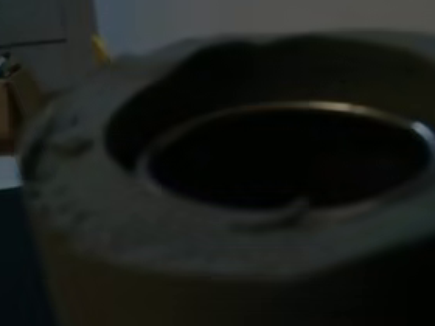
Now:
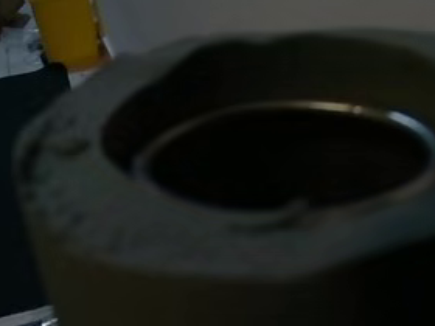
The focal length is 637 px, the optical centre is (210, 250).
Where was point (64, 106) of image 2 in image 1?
on the gripper
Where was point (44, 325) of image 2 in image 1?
out of view
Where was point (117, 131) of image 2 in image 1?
on the gripper
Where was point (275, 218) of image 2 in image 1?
on the gripper
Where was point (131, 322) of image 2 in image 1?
on the gripper
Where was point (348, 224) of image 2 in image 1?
on the gripper
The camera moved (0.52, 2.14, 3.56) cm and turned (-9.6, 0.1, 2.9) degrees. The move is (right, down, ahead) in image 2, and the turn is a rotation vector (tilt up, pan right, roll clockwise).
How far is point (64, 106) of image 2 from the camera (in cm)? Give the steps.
Same point in image 1: it moves with the camera, so can't triangulate
Depth by eye ~ 8.2 cm
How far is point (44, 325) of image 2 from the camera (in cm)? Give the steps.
Same point in image 1: out of view, so can't triangulate
Depth by eye ~ 113.7 cm
